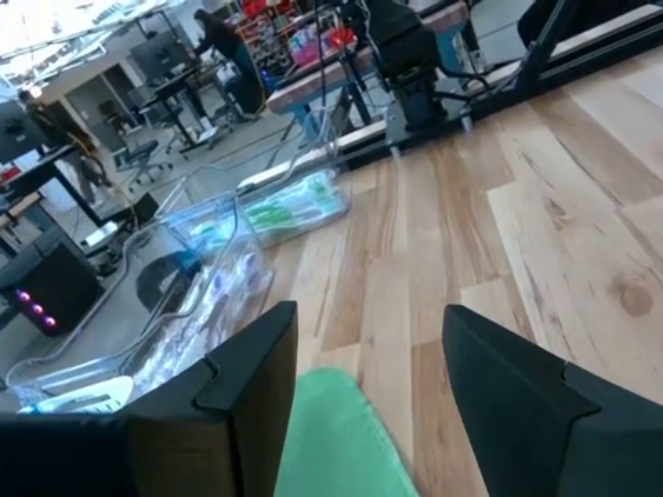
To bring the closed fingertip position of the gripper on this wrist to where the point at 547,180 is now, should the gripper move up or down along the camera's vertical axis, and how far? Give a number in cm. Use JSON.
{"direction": "up", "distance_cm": 8.8}

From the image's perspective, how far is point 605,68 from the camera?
582 millimetres

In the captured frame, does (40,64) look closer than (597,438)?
No

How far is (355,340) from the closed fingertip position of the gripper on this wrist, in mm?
281

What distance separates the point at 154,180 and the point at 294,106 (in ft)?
13.746

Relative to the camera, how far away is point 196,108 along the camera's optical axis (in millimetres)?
5526

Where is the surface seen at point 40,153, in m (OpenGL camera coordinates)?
(-2.371, 0.772, -3.649)

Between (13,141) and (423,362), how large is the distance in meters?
4.112

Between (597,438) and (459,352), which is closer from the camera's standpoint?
(597,438)

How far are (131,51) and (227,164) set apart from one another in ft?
5.949

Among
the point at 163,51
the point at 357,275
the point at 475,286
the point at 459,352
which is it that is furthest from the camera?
the point at 163,51

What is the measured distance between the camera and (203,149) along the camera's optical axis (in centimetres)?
567.4

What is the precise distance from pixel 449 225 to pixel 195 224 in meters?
0.317

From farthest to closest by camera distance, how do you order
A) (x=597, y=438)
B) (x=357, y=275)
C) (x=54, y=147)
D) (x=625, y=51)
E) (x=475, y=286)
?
(x=54, y=147)
(x=625, y=51)
(x=357, y=275)
(x=475, y=286)
(x=597, y=438)

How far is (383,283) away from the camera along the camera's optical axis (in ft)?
1.413

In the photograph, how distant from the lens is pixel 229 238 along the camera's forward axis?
1.797ft

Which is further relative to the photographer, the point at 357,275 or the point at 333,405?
the point at 357,275

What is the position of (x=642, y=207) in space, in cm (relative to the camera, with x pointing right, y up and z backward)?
(24.7, 3.2, -34.8)

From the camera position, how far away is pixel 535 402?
0.066 m

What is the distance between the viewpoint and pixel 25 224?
11.049 ft

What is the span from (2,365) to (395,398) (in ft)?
11.955

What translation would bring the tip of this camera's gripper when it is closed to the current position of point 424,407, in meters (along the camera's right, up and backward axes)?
(0.051, -0.087, -0.187)

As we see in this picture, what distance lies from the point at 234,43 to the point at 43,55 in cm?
199.5

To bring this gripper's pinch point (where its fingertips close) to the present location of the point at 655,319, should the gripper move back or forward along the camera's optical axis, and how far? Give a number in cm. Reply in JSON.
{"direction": "forward", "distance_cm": 15.9}

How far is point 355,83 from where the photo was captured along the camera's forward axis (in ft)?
5.271

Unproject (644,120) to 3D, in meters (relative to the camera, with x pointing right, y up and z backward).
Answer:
(0.316, 0.129, -0.443)

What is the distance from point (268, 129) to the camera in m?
5.073
